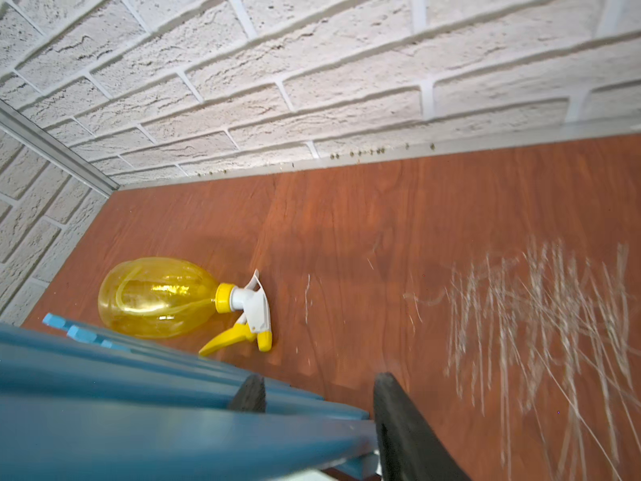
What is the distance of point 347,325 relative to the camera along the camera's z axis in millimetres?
270

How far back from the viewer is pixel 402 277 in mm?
271

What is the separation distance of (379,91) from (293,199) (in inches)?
6.80

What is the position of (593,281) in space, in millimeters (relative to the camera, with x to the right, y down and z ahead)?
(211, 29, 207)

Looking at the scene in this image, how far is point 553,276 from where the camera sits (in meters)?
0.220

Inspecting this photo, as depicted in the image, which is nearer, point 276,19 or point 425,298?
point 425,298

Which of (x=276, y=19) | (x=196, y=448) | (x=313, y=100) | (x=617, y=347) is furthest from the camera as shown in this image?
(x=313, y=100)

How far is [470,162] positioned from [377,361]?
227mm

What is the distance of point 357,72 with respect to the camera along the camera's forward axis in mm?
305

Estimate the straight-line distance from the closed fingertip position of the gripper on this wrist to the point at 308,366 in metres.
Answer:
0.181

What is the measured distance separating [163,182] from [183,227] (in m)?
0.197

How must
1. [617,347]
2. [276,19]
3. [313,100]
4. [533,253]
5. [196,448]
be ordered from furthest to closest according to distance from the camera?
[313,100], [276,19], [533,253], [617,347], [196,448]

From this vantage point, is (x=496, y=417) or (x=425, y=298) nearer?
(x=496, y=417)

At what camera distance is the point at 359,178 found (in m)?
0.361

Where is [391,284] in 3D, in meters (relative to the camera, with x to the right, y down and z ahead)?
(0.071, 0.041, 0.272)

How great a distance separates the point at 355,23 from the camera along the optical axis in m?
0.265

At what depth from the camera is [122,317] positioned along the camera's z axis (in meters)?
0.306

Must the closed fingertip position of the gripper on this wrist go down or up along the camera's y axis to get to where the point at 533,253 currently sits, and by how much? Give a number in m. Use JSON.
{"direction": "up", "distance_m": 0.039}

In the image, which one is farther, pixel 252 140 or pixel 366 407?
pixel 252 140

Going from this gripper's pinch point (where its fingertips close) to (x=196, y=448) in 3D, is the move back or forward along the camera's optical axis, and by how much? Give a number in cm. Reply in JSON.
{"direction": "back", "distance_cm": 4.5}

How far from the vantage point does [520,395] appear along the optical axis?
194 mm

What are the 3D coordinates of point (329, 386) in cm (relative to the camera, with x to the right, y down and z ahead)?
(0.9, 12.4, 24.9)

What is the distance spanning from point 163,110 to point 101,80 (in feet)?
0.306

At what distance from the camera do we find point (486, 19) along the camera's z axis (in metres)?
0.236

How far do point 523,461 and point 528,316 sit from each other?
0.301 ft

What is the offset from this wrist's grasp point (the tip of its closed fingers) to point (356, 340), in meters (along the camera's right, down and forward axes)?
(0.033, 0.040, 0.162)

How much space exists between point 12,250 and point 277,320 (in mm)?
669
